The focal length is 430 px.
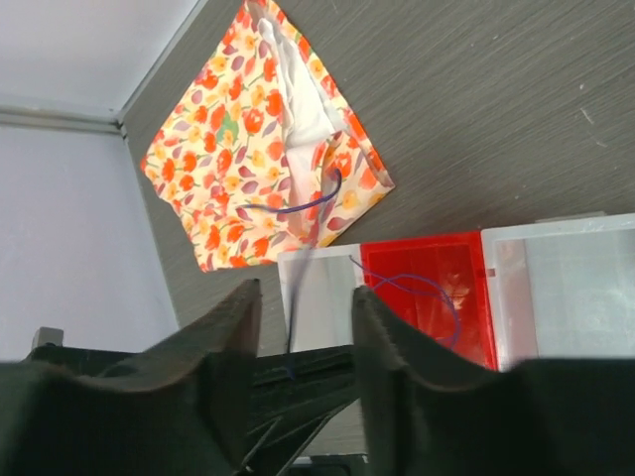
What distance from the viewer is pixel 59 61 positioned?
737mm

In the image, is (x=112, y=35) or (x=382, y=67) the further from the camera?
(x=112, y=35)

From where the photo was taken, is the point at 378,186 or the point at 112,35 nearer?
the point at 378,186

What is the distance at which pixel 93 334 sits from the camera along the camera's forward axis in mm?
778

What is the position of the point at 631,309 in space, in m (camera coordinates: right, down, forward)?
(0.254, 0.058, 0.345)

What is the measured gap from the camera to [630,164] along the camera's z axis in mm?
340

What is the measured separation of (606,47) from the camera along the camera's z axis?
0.344m

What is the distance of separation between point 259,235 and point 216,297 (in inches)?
6.95

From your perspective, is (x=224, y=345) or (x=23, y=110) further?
(x=23, y=110)

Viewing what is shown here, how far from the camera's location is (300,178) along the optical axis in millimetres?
551

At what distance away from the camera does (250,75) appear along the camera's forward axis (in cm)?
60.5

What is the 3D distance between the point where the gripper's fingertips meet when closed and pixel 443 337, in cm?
28.9

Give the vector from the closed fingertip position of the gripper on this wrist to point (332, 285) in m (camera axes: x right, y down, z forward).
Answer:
(0.024, 0.041, 0.404)

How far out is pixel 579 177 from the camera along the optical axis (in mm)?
364

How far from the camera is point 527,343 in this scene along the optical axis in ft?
1.237

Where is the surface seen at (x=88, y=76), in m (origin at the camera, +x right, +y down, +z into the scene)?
(-0.428, -0.301, 0.795)

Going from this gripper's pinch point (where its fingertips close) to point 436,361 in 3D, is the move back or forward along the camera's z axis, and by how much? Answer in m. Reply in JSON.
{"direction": "back", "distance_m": 0.069}

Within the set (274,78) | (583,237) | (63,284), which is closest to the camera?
(583,237)

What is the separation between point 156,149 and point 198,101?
0.126 meters

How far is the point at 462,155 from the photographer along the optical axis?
42.9 cm

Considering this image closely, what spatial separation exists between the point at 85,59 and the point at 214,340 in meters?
0.834

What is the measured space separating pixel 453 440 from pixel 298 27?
0.585 meters

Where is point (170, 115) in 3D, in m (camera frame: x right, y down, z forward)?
(-0.252, -0.209, 0.731)

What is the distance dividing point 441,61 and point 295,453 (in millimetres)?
396

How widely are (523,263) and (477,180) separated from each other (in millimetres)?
91

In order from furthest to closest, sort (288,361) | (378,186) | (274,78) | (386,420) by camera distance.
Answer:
(274,78)
(378,186)
(288,361)
(386,420)

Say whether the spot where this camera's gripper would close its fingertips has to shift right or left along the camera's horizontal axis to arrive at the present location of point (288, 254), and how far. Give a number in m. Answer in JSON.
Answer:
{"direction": "left", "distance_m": 0.029}
